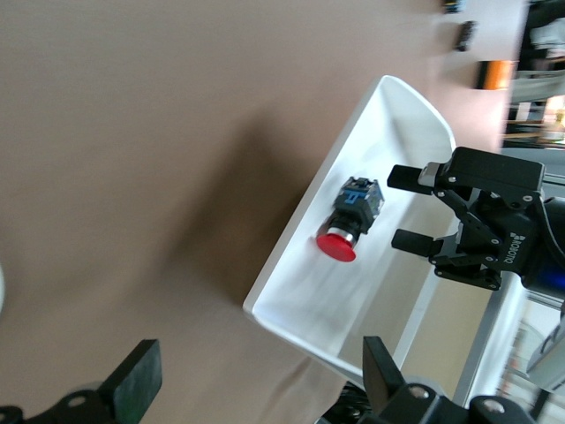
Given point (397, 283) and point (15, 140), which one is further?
point (397, 283)

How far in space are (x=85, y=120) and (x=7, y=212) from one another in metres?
0.093

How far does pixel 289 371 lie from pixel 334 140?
1.406ft

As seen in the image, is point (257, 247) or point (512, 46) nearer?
point (257, 247)

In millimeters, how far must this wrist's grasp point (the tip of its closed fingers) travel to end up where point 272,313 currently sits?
139

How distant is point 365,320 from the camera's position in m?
0.423

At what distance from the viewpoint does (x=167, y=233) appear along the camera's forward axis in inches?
14.61

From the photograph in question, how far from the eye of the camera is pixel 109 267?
33.3 cm

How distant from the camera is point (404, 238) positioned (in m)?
0.390

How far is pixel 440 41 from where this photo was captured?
75.6 cm

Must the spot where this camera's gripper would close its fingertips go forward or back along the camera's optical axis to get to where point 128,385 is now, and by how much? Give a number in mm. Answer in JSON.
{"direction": "back", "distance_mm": 45}

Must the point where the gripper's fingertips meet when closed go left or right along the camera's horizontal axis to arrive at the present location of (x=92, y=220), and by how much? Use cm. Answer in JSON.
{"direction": "left", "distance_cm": 16.6}

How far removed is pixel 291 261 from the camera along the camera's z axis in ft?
0.991

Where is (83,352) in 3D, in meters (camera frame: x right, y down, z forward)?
(-0.200, 0.136, 0.335)

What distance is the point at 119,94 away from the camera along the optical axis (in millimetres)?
299

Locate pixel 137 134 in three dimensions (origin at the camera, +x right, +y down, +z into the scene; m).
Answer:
(-0.139, -0.076, 0.320)

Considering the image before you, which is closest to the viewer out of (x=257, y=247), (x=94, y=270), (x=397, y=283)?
(x=94, y=270)

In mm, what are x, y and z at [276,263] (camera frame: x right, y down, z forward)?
(-7, 39, 279)

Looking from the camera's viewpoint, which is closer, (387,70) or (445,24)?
(387,70)

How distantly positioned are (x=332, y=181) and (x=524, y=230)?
0.163 meters

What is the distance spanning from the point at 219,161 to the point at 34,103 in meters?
0.181

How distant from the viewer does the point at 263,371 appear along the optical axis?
577mm

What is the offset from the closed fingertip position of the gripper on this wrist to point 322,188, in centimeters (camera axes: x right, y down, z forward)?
(4.3, -8.6, 13.7)

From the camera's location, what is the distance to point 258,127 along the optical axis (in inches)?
16.83

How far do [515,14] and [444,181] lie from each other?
1.209 m

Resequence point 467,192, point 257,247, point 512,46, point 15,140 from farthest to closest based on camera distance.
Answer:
point 512,46, point 257,247, point 467,192, point 15,140

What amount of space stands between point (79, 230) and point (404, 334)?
0.340 m
